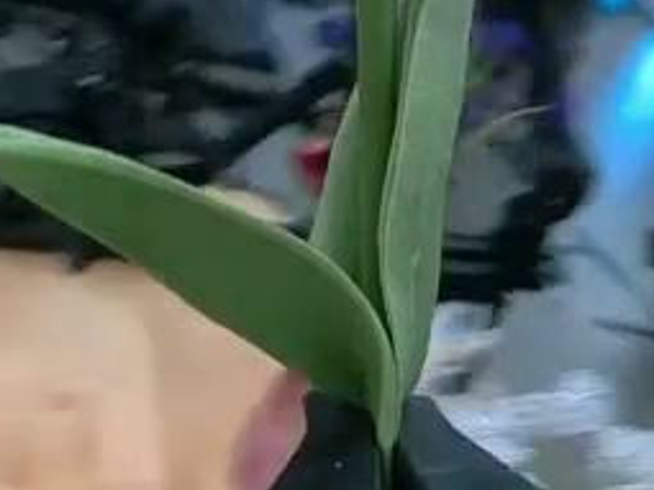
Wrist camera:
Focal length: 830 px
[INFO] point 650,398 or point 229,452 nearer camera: point 229,452
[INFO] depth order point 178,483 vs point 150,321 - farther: point 150,321
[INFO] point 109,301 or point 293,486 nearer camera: point 293,486
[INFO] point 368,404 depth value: 10.2 cm
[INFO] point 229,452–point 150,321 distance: 18.3 cm
